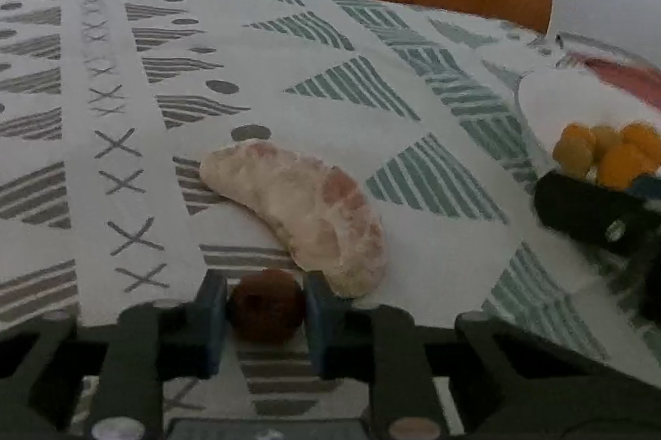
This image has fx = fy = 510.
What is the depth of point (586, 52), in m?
0.538
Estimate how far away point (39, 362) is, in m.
0.074
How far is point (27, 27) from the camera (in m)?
0.307
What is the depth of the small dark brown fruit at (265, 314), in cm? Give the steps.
Real size ≈ 2.1 cm
Opposite edges: (265, 270), (265, 343)
Size in pixels = 343 − 270 = 73 px
Depth = focal length × real size / size in pixels = 510 × 2.1 / 73 = 14.7 cm
